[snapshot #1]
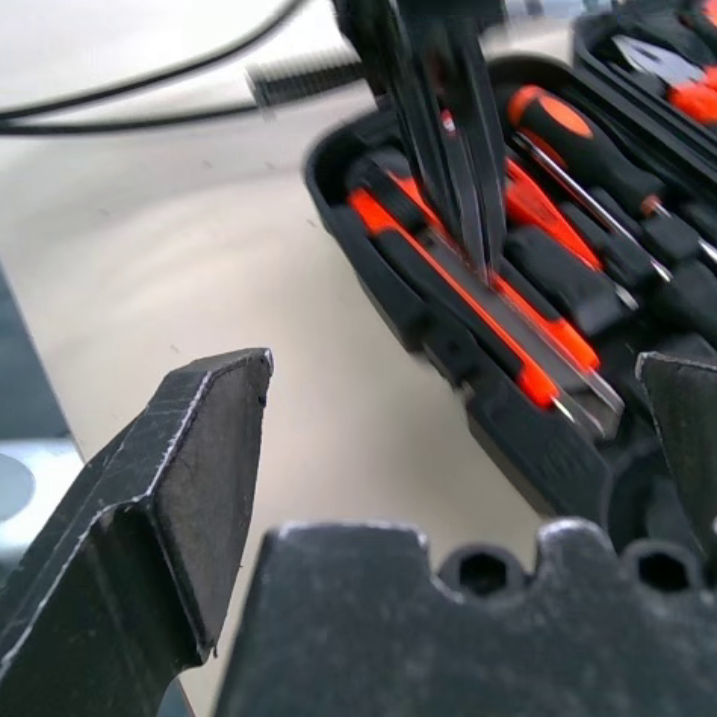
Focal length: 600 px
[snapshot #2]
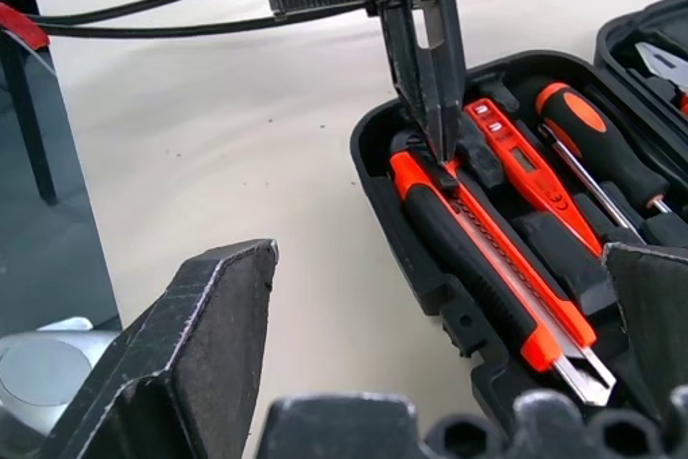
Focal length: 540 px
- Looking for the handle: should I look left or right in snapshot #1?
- right
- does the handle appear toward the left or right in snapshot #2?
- right
